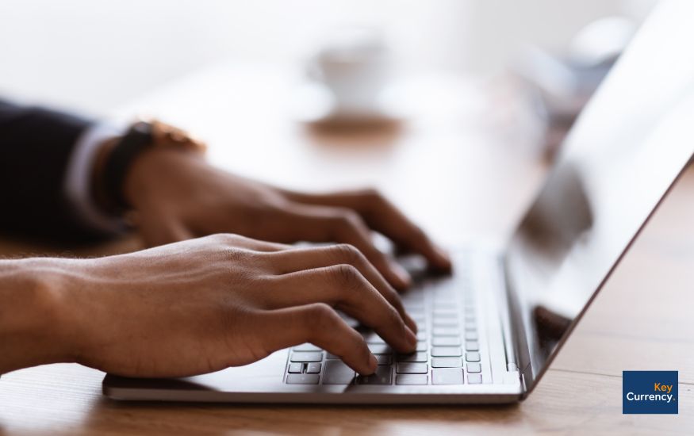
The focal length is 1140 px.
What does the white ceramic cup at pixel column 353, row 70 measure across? about 7.9 cm
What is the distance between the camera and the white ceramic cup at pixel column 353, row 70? about 101.7 cm
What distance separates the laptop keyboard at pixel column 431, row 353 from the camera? about 56.8 cm
